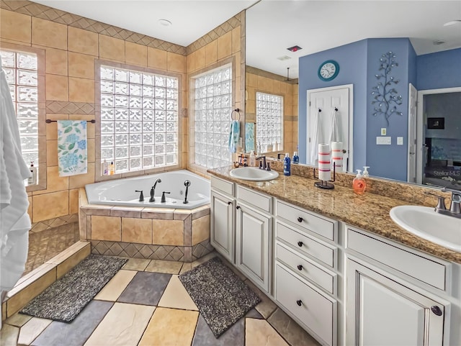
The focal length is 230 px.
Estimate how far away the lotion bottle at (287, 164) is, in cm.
206.1
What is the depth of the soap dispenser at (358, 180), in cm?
148.3
